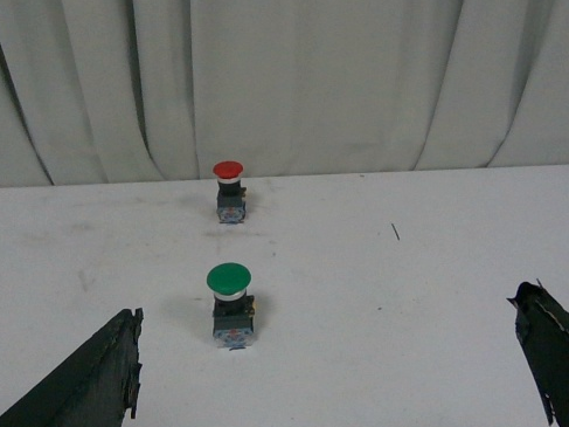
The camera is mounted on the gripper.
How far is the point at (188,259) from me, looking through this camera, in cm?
54.5 centimetres

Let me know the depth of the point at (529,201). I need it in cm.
64.5 centimetres

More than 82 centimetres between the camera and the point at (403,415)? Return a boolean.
False

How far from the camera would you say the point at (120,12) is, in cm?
54.6 centimetres

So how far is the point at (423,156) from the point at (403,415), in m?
0.430 metres

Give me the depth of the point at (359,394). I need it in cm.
38.8 centimetres

